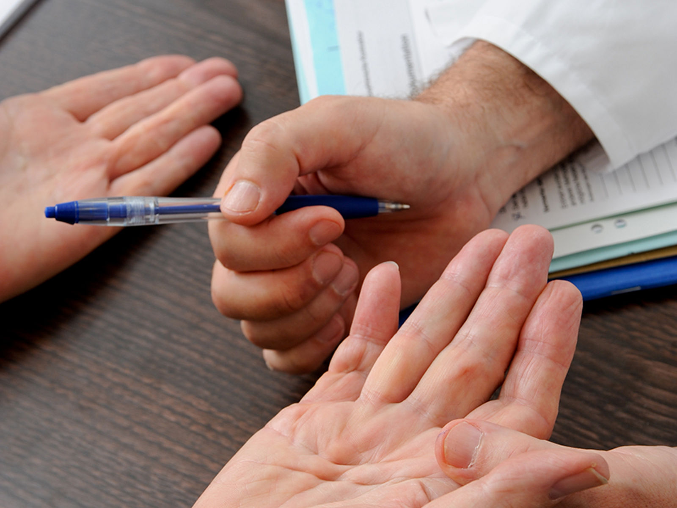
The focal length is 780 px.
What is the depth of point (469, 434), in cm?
24.4
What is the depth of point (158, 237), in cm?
38.3
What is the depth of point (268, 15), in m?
0.446
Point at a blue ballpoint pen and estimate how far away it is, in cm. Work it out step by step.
Pixel: (199, 208)
Endpoints: (45, 213), (408, 205)
Size in the image = sqrt((408 - 45)^2 + (213 - 205)^2) = 363 px
Physical size ≈ 14.2 cm
Distance from the camera = focal length * physical size / size in the image = 780 * 14.2 / 363 = 30.5 cm
